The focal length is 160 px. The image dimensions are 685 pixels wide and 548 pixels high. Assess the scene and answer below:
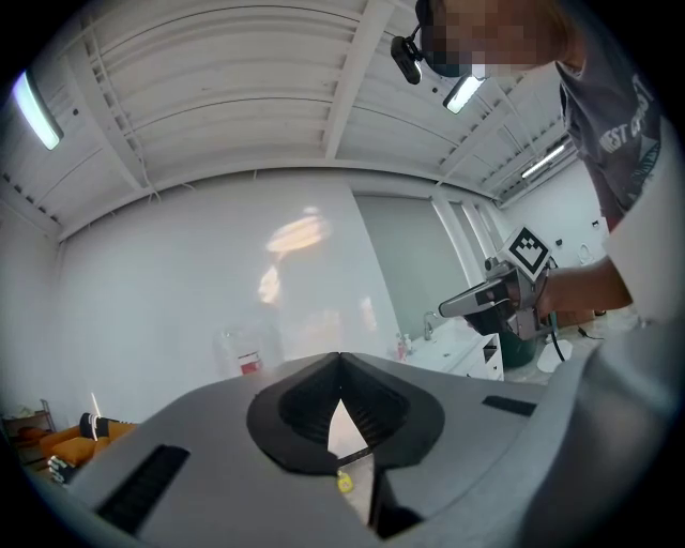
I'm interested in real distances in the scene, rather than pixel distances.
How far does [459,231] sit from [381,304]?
1759 millimetres

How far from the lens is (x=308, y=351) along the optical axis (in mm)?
1006

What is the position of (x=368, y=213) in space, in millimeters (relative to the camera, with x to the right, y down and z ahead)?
(316, -666, 1670)

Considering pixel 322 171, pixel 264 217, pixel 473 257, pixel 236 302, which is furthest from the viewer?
pixel 473 257

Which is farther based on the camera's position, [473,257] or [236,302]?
[473,257]

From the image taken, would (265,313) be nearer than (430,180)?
Yes

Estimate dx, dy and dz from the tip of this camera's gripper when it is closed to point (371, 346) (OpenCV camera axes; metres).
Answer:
(0.233, 0.481, 1.021)

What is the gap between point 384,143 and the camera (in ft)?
4.682

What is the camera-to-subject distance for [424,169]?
1.789 metres

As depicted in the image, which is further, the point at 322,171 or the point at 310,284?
the point at 322,171

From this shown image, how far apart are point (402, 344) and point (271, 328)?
0.969m

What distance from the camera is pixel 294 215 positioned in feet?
4.200

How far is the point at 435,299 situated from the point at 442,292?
0.551ft

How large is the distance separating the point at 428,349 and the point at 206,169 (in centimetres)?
233.6

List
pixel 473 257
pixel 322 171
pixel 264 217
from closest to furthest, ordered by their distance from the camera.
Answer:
pixel 264 217
pixel 322 171
pixel 473 257

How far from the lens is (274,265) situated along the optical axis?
3.659 feet

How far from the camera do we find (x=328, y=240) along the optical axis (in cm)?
129.4

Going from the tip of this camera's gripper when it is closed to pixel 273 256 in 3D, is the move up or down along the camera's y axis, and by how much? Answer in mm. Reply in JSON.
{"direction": "up", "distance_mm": 189}

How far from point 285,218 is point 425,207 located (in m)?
1.911

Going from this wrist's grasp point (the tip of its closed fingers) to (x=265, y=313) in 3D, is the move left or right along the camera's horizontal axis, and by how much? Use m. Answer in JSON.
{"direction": "left", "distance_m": 0.499}

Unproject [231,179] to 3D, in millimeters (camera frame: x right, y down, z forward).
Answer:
(-1011, -898, 1216)

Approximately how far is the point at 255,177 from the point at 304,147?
1.791ft

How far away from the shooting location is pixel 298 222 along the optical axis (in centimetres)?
126.9

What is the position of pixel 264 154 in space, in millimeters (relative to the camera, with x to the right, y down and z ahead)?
(-655, -1058, 1149)

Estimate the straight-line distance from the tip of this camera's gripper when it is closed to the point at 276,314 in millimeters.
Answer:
1032

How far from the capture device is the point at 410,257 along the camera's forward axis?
65.14 inches

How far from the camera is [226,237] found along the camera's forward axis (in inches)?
42.08
